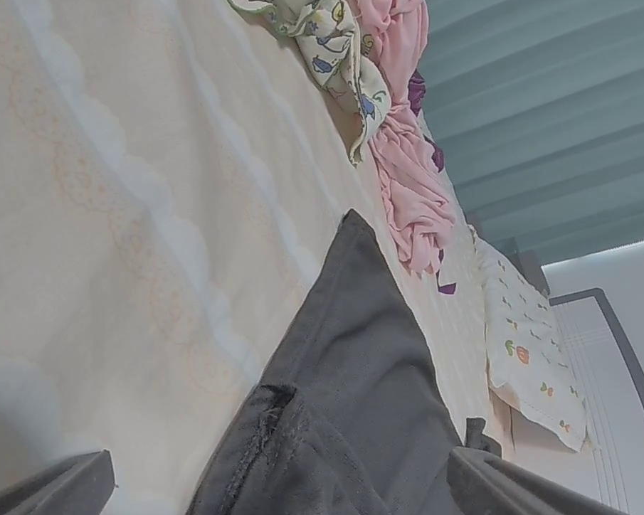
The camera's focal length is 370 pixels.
Prompt: Please determine whether pixel (x=21, y=161) is closer to the camera than pixel (x=588, y=154).
Response: Yes

Prompt: Give me the range from the camera to pixel (x=508, y=70). Answer in meters.
Response: 1.320 m

Prompt: Is pixel (x=509, y=294) more distant from the camera than 0.48 m?
Response: Yes

Prompt: Estimate the distance from the camera to pixel (x=427, y=70). Answer in meters.
Response: 1.424 m

Prompt: Looking at this photo, what's the depth of pixel (x=68, y=70) in meters?
Response: 0.106 m

